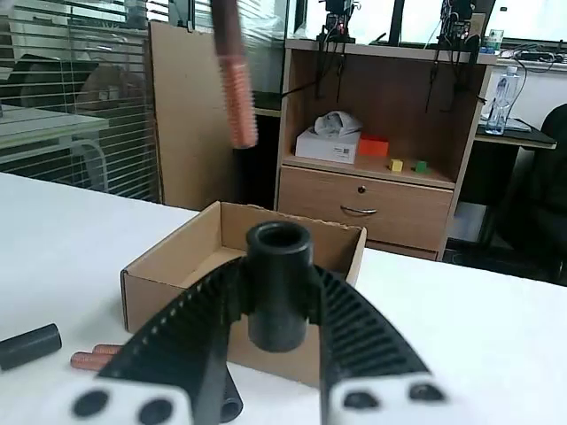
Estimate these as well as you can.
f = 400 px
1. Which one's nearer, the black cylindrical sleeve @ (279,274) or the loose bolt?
The black cylindrical sleeve.
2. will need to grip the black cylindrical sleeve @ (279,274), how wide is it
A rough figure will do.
18 mm.
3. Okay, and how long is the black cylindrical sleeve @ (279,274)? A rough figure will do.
43 mm.
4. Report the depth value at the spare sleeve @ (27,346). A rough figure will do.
255 mm.
